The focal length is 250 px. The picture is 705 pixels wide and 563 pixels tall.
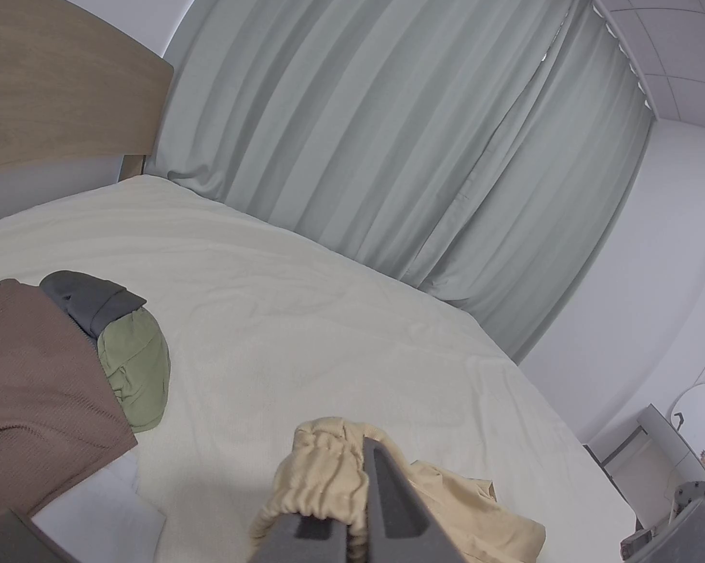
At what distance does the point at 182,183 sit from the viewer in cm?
92.0

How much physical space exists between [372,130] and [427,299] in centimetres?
86.0

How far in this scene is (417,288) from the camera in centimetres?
143.2

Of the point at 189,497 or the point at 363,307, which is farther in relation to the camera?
the point at 363,307

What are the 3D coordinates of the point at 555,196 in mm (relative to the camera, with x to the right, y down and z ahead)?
(1246, -561, 1270)

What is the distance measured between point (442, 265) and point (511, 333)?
87.0 centimetres

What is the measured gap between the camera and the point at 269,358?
1.206 ft

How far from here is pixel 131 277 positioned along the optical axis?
1.129ft

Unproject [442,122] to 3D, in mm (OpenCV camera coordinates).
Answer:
(419, -762, 1053)

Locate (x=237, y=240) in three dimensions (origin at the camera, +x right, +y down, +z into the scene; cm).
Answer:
(-34.8, -13.0, 71.9)

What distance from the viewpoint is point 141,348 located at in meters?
0.219

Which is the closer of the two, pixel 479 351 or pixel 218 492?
pixel 218 492

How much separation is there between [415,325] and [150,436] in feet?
2.556

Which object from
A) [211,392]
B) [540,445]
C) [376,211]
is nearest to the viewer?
[211,392]

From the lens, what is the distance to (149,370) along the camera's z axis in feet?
0.700

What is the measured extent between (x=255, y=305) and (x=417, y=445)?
1.283 ft

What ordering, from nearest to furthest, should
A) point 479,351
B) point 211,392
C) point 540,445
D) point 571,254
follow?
1. point 211,392
2. point 540,445
3. point 479,351
4. point 571,254

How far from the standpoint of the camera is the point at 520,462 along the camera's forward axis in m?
0.393

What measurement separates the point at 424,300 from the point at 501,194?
2.413 feet

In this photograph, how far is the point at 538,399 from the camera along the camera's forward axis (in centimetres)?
83.6

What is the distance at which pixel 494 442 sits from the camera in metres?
0.422

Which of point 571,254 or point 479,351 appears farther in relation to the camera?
point 571,254

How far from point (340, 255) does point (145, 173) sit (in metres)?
0.951
